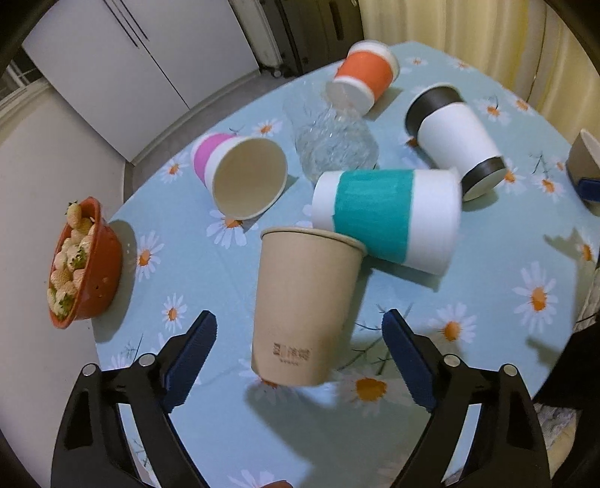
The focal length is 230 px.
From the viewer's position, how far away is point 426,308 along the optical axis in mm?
152

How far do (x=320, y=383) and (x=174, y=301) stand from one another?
16.6cm

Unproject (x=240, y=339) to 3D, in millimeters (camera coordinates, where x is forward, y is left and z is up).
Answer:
(178, 50, -73)

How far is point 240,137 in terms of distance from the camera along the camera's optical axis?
0.164 meters

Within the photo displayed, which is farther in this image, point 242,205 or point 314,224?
point 242,205

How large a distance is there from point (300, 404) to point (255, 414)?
0.130ft

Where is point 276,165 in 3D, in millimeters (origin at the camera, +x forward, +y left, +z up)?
(192, 22, 74)

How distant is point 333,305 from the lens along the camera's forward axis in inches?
4.89

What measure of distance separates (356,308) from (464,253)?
10.3 centimetres

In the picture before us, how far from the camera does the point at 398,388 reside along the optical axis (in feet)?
0.447

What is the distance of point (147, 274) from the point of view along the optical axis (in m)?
0.228

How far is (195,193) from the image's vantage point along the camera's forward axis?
25.2 cm

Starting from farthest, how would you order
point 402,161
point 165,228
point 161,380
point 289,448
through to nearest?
point 165,228, point 402,161, point 289,448, point 161,380

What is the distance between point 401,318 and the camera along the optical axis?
0.098m

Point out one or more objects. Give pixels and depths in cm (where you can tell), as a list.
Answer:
- daisy tablecloth (195, 263): 21.5 cm
- clear glass (334, 143)

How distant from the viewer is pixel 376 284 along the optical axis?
0.168 meters

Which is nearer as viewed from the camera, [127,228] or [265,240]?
[265,240]
